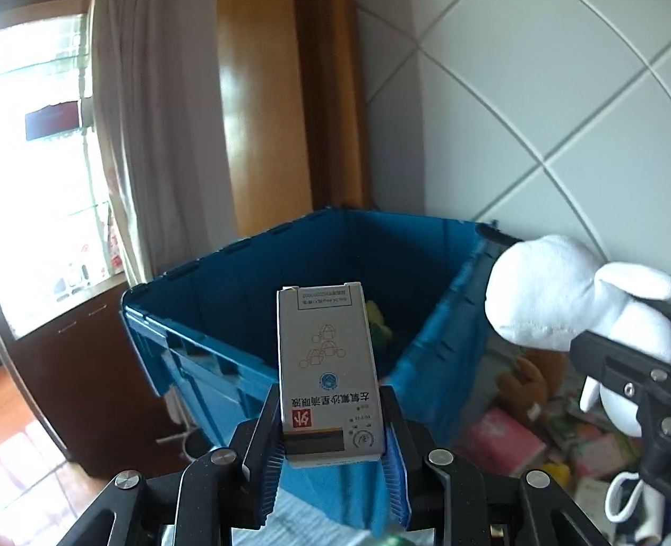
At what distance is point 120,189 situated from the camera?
1072mm

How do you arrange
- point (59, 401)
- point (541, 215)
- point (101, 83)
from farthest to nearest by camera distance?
point (59, 401)
point (101, 83)
point (541, 215)

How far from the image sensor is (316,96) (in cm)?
76.3

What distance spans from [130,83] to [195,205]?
0.664 metres

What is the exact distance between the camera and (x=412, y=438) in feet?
0.276

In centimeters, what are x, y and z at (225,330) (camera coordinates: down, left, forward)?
(9.7, 19.2, 54.4)

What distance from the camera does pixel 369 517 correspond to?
0.308 m

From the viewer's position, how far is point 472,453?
43.4 cm

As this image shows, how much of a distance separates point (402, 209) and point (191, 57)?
1.155 meters

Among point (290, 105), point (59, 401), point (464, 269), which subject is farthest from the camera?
point (59, 401)

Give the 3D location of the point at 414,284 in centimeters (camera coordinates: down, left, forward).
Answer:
(2.6, -19.0, 77.0)

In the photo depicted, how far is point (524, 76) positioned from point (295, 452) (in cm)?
83.9

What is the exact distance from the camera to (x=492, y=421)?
45.2 cm

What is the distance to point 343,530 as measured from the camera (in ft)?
1.146

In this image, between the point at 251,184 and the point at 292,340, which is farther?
the point at 251,184

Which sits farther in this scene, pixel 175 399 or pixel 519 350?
pixel 175 399

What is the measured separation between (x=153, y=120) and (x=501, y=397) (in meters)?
1.598

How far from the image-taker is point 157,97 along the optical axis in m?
1.176

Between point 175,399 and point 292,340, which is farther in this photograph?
point 175,399

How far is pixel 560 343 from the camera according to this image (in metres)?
0.132

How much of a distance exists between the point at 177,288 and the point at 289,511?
14.83 inches

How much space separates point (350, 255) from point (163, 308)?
1.669 ft

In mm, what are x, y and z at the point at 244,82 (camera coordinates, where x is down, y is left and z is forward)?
(-553, 253, 802)
